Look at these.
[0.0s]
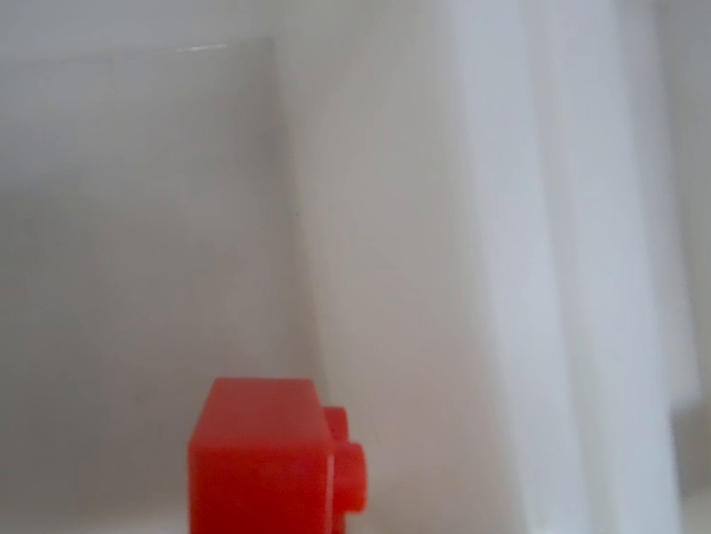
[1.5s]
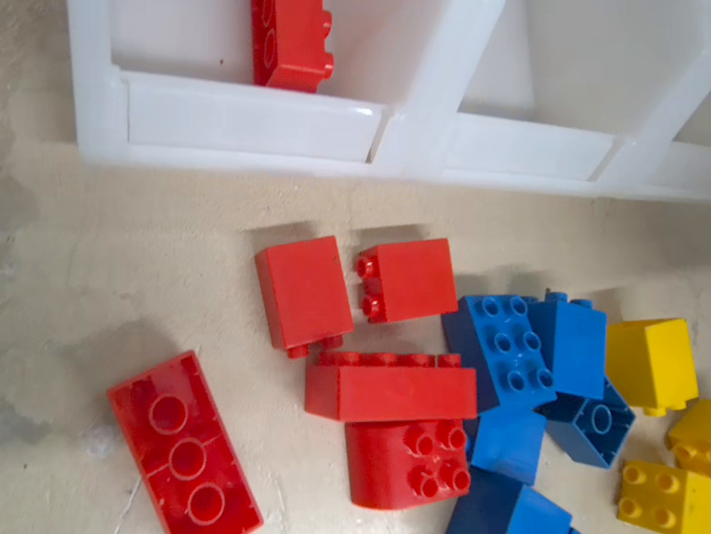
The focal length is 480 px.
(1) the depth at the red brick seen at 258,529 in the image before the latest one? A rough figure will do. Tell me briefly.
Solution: 59 mm from the camera.
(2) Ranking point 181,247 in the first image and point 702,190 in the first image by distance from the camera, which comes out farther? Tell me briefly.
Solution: Point 702,190 in the first image sits farther back.
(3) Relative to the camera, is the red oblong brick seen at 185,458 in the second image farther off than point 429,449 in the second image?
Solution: No
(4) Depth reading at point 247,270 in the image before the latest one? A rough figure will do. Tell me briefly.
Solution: Somewhere near 124 mm.
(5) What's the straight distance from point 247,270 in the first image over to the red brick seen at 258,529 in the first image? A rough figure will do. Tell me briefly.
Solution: Around 74 mm.
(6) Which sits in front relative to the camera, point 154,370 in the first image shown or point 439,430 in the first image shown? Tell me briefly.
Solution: Point 439,430 in the first image shown is nearer.
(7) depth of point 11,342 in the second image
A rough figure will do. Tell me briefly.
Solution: I'd say 151 mm.
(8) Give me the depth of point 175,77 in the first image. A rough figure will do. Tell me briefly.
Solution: About 121 mm.
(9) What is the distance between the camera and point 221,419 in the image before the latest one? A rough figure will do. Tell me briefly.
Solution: I'd estimate 67 mm.
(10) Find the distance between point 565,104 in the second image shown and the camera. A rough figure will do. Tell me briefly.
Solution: Close to 276 mm.
